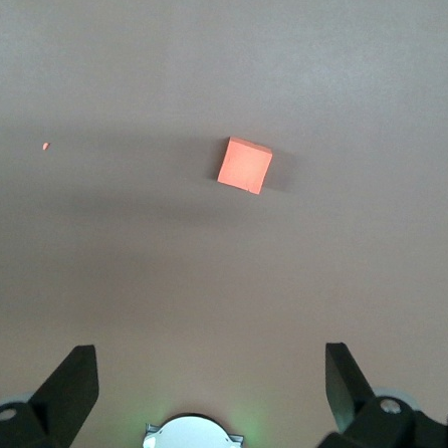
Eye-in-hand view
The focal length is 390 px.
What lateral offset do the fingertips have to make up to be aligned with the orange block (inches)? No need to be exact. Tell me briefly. For the orange block: 1 inch to the right.
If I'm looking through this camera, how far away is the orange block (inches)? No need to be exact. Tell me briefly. Somewhere near 21 inches.
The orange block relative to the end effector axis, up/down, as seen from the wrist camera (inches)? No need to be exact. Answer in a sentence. The orange block is 3 inches up.
